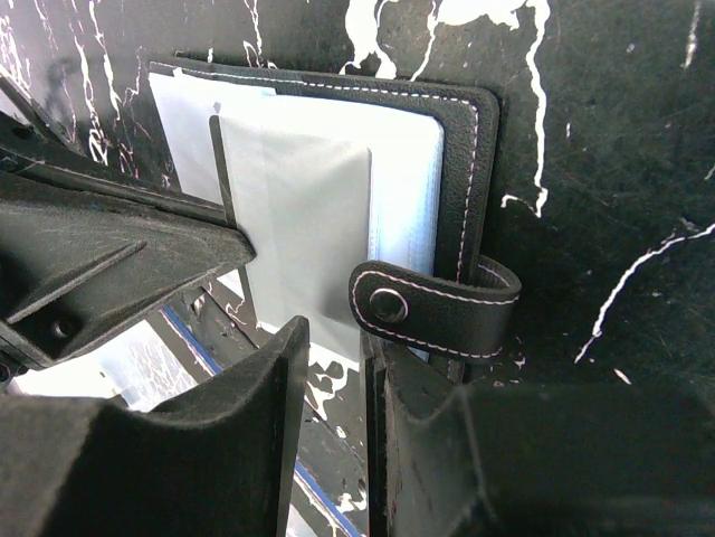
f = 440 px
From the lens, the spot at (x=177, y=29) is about 170 mm away.
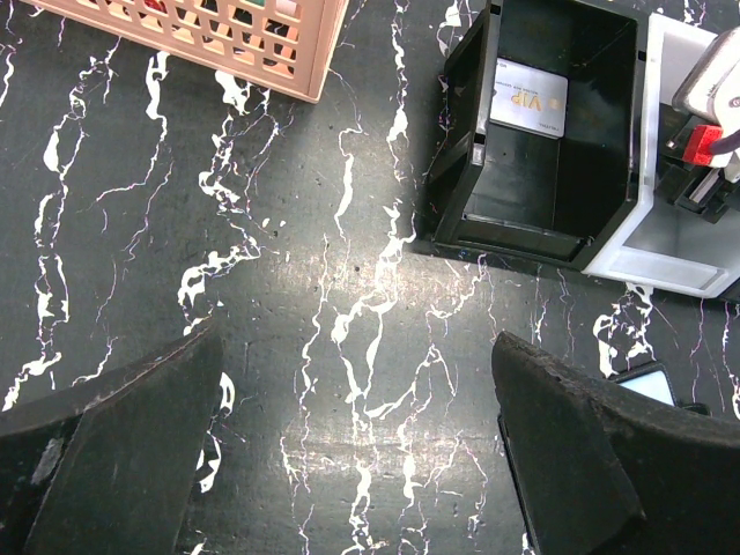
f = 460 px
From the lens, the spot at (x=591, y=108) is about 348 mm away.
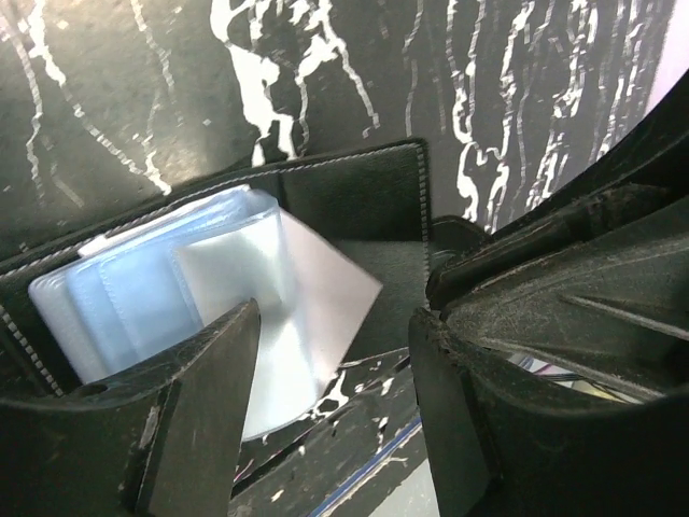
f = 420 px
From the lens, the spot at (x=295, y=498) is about 254 mm away.
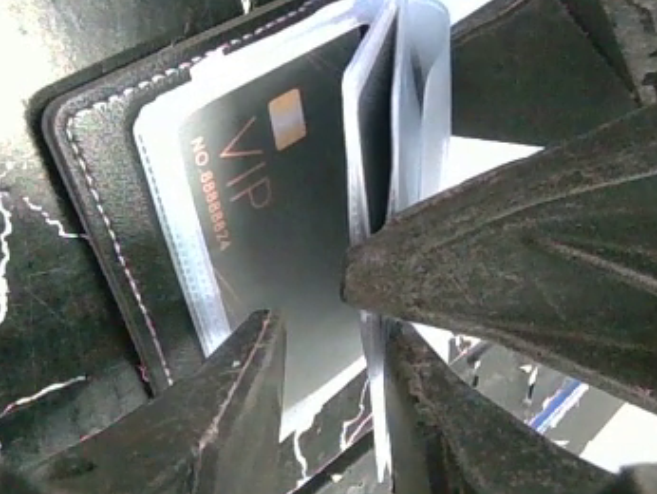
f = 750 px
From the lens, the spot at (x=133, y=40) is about 132 mm away.
